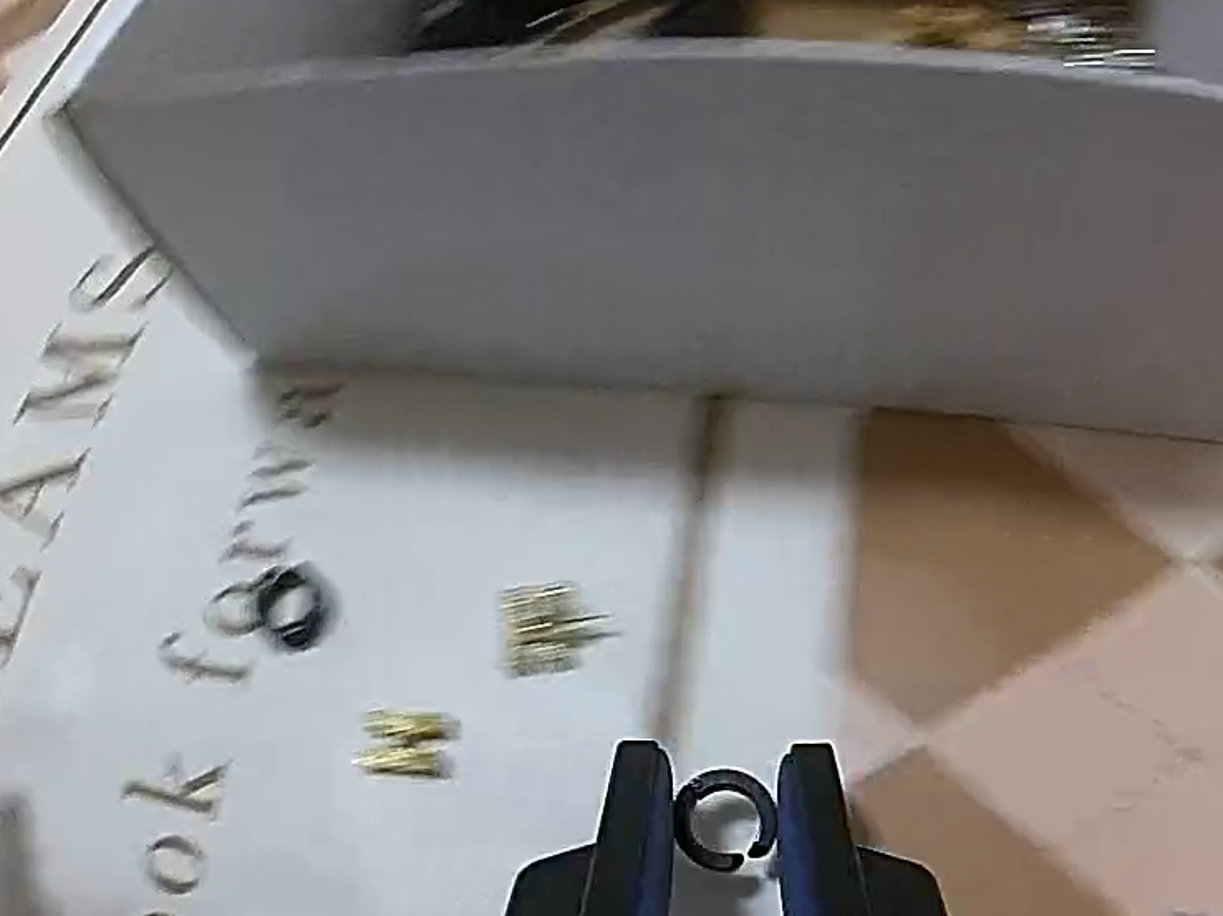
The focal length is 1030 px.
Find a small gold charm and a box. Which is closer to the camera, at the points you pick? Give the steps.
Small gold charm: at (549, 625), depth ~ 15.0 cm
Box: at (807, 221), depth ~ 12.5 cm
Compare the depths: 12.5 < 15.0
Answer: box
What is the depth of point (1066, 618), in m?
0.143
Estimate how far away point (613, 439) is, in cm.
16.4
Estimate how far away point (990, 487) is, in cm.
15.3
